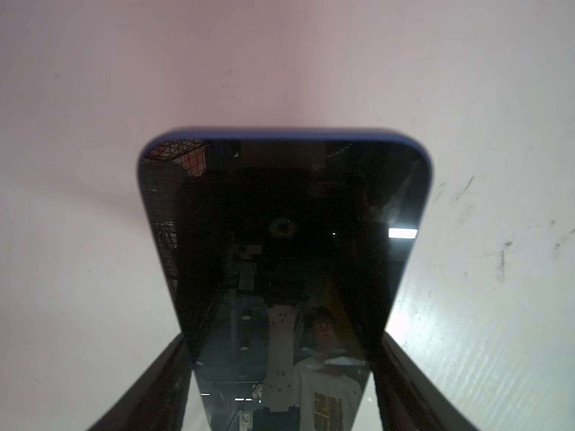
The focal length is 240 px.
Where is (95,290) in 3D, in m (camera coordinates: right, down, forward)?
(-0.103, 0.037, 0.126)

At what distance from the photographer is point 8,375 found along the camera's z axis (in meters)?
0.145

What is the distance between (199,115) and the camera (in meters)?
0.099

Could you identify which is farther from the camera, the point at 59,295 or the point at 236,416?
the point at 59,295

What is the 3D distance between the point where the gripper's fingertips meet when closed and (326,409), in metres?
0.034

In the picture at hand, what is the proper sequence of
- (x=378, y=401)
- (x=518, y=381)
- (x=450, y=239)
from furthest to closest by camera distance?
(x=518, y=381) → (x=450, y=239) → (x=378, y=401)

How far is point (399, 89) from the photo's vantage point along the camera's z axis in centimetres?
9.6

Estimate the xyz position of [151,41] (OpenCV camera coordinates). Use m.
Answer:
(-0.053, -0.063, 0.090)

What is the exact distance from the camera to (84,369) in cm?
14.4

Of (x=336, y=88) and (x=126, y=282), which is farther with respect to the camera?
(x=126, y=282)

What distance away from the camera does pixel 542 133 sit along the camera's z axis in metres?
0.103

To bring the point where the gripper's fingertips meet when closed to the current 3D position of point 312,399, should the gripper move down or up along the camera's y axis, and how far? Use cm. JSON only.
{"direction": "down", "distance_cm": 2.1}

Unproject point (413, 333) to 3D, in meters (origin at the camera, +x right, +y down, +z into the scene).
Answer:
(0.069, 0.061, 0.137)

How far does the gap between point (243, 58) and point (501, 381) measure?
0.703 ft

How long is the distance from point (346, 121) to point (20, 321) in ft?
0.662

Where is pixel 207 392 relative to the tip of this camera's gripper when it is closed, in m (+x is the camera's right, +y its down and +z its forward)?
(-0.030, 0.019, 0.003)

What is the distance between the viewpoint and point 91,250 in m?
0.118

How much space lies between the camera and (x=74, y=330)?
0.441 ft

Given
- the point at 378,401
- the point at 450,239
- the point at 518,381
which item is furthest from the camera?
the point at 518,381

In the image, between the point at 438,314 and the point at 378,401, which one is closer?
the point at 378,401

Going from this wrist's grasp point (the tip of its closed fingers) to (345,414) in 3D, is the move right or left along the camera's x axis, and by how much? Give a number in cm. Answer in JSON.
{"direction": "right", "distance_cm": 2.8}

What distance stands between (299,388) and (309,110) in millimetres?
105

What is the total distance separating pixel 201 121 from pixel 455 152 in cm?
10.8

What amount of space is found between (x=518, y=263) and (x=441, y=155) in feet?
0.223

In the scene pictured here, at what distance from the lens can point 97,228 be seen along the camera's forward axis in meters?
0.114

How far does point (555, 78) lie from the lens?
0.096 meters

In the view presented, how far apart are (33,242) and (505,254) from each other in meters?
0.233
